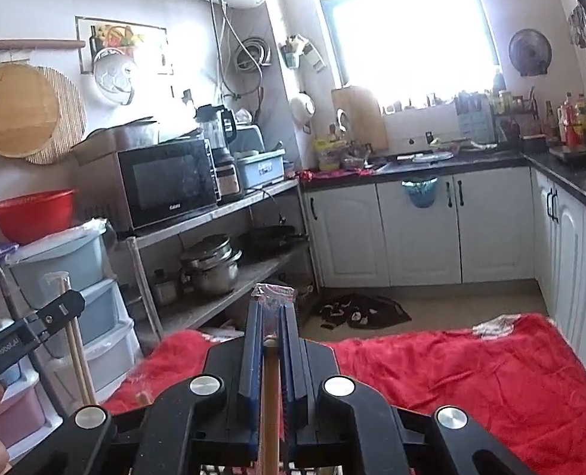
I want the depth gap: how far behind the point at column 97, row 179 is the point at column 285, row 223? Roughly is fine. Tell me briefly. -> About 1.0 m.
I want the depth gap: how far behind the point at column 194, row 267 is the point at column 365, row 12? Roughly is fine. Tell me briefly. -> About 0.8 m.
what is distance of the point at column 372, row 173 to the camera
Roughly is fine. Tell me briefly. -> 1.9 m or so.
What's the camera depth reading for the point at column 524, row 269? Roughly is fine. Answer in a sentence. -> The camera is 1.6 m from the point at column 524, row 269.
Estimate how far from the lens the point at column 455, row 0 is. Roughly is fine. Tell me briefly. -> 1.9 m or so.
